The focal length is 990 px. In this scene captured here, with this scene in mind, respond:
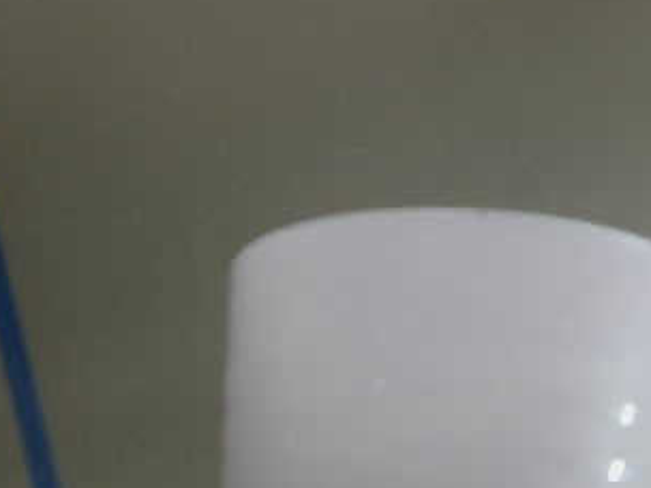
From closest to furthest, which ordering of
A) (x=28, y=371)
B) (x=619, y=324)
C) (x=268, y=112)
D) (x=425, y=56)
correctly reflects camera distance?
(x=619, y=324)
(x=28, y=371)
(x=268, y=112)
(x=425, y=56)

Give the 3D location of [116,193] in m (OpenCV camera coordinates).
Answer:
(-0.087, -0.021, 0.414)

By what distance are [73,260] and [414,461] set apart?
1.041 ft

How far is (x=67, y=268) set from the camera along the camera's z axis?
0.41 metres

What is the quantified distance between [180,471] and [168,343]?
0.176 feet

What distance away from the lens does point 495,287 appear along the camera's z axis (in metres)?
0.11

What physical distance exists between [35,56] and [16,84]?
14 mm

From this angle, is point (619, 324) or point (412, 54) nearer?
point (619, 324)

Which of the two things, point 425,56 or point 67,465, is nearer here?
point 67,465

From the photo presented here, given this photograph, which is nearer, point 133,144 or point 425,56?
point 133,144

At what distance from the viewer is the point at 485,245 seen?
0.11m

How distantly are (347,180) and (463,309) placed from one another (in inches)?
13.54

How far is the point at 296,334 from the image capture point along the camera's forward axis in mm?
119

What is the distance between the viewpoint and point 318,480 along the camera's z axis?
0.376 ft

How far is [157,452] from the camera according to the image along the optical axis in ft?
1.36

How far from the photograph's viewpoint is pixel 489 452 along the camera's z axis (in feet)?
0.36

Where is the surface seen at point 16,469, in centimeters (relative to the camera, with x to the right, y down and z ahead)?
(-12.1, 8.8, 39.4)

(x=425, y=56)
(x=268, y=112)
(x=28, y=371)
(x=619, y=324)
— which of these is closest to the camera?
(x=619, y=324)

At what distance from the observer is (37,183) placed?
0.40 m

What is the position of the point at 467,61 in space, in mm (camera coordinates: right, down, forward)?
(70, -90, 480)

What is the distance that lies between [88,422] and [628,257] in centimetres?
32.6

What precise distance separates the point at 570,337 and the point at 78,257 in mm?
322

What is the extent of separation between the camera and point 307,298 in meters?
0.12
